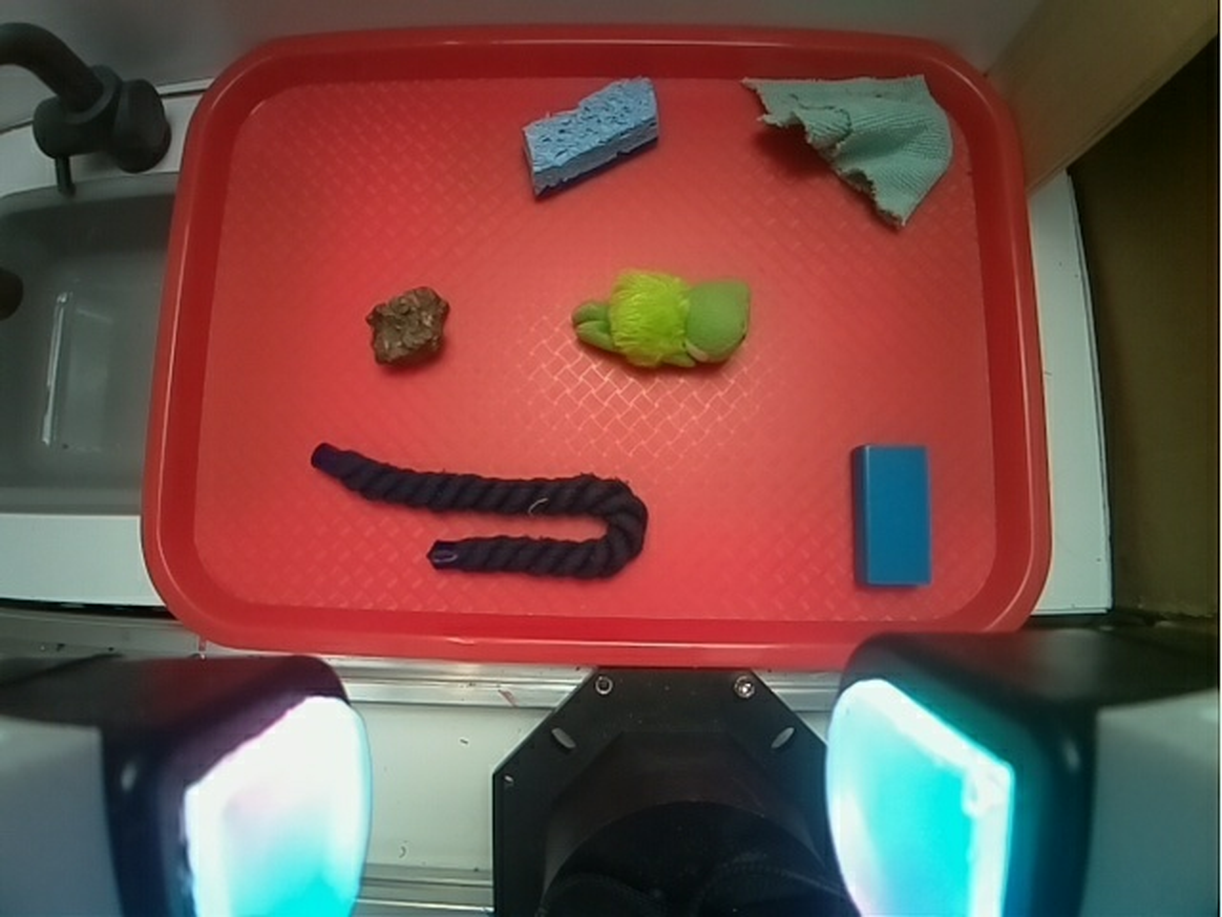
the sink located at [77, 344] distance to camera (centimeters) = 31
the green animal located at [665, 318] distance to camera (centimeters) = 27
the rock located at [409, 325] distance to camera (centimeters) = 29
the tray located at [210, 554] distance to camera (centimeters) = 30
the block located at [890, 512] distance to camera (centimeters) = 28
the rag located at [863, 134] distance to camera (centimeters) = 28
